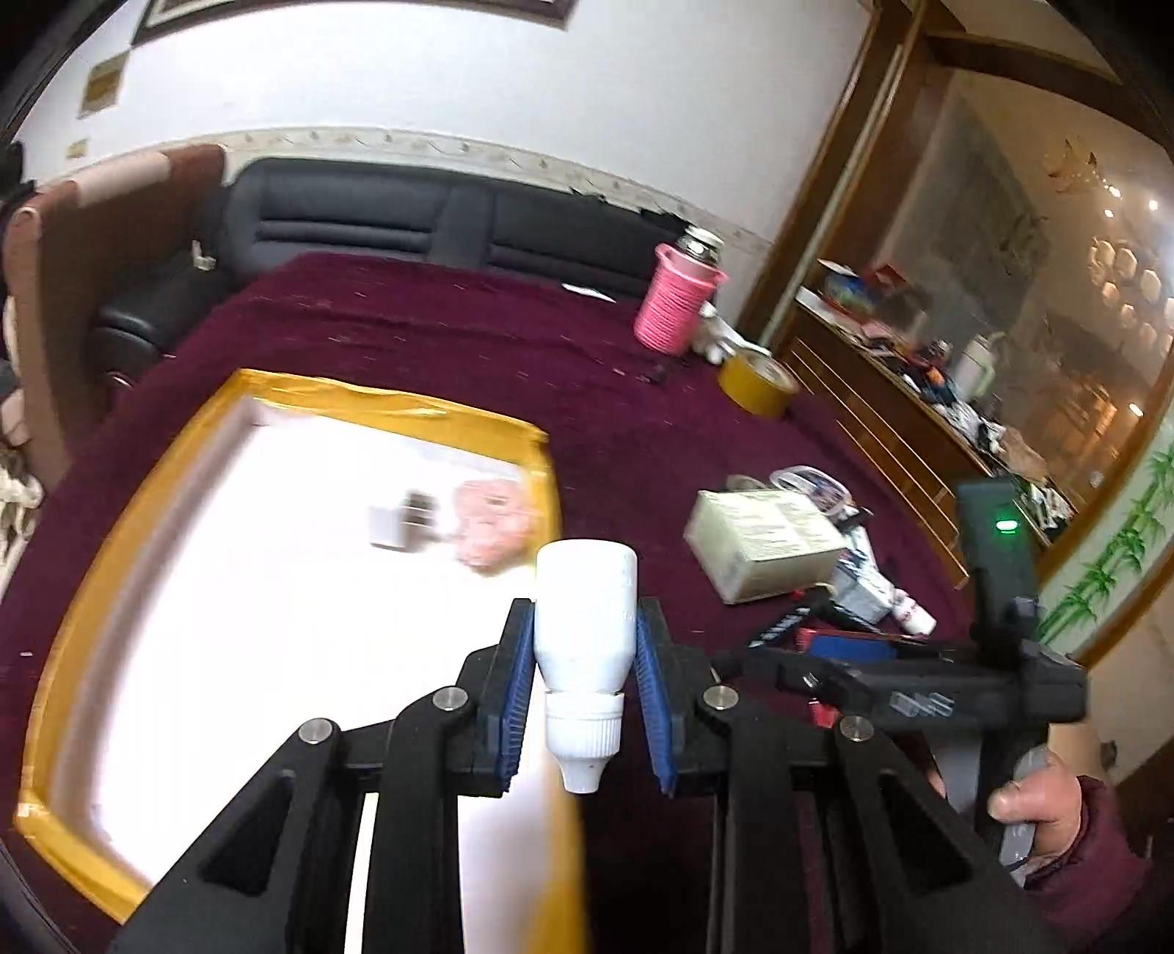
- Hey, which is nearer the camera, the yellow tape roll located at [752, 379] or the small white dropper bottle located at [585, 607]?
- The small white dropper bottle
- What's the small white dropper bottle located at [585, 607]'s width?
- Roughly 23 mm
